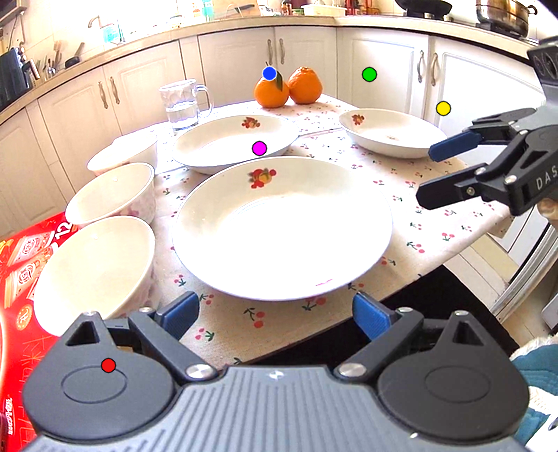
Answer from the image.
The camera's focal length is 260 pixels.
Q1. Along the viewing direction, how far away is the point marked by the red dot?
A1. 2.1 inches from the camera.

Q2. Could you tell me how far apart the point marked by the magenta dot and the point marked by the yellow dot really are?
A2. 34.4 inches or so.

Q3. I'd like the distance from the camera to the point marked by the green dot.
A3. The camera is 41.6 inches from the point marked by the green dot.

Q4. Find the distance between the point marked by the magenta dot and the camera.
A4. It's 14.3 inches away.

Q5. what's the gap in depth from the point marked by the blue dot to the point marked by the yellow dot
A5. It's 11.5 inches farther away.

